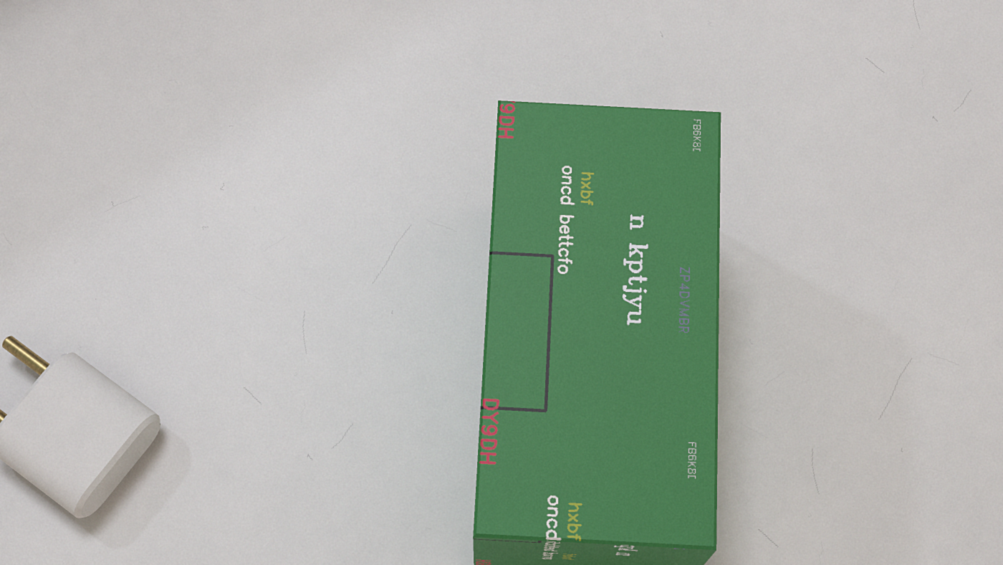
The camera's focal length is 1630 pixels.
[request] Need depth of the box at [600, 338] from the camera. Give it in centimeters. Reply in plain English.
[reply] About 41.7 centimetres.
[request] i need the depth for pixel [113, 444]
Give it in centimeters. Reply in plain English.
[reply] Approximately 46.7 centimetres.
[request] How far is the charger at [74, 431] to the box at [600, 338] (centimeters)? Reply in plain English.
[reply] Just about 15.9 centimetres.
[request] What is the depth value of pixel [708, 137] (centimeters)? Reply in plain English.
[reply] Maybe 43.6 centimetres.
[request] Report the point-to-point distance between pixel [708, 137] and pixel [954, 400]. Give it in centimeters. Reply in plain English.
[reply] Looks like 12.5 centimetres.
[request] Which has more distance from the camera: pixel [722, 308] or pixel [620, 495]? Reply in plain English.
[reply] Looks like pixel [722, 308].
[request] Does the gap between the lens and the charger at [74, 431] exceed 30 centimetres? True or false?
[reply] true
